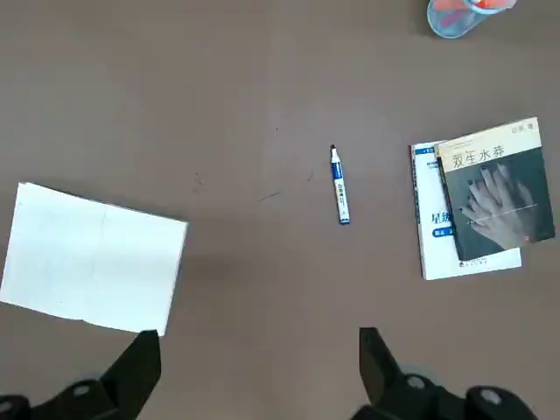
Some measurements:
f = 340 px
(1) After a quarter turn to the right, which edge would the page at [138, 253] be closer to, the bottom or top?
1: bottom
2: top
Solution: 2
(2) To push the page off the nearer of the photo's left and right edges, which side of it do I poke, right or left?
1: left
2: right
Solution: 2
